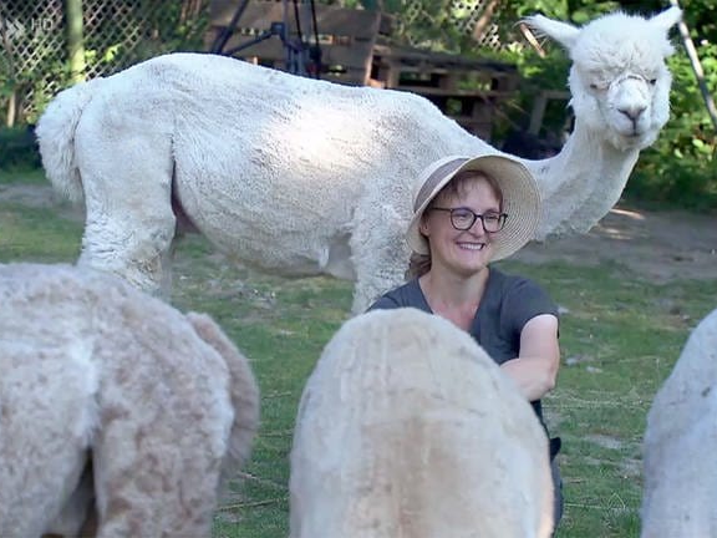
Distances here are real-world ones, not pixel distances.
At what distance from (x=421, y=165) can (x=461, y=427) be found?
2.82 metres

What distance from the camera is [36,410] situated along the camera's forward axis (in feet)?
9.23

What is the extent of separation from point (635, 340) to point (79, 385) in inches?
223

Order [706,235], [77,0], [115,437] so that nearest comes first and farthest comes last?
[115,437] < [706,235] < [77,0]

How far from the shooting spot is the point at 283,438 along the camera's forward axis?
5.96m

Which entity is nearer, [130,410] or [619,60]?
[130,410]

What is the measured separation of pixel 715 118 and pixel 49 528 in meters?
9.84

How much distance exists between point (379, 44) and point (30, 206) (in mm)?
3369

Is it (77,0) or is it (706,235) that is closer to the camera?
(706,235)

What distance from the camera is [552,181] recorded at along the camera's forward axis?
567 centimetres

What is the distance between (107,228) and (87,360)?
2832 millimetres

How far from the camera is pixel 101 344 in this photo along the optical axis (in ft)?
9.54

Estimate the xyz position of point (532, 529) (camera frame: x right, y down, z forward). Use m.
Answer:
(0.32, 0.49, 2.77)

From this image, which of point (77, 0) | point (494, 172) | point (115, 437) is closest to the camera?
point (115, 437)

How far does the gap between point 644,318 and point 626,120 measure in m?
3.60

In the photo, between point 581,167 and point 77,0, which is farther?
point 77,0

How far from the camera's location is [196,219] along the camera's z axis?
577cm

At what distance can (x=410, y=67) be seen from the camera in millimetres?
12815

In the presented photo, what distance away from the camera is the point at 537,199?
400 centimetres

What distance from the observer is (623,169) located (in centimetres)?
566

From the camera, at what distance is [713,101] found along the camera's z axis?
12.9m

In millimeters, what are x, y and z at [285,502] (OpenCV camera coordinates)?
(-252, 807, 5153)

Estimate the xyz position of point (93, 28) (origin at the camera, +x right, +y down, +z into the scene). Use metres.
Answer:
(-2.62, -2.39, 14.80)
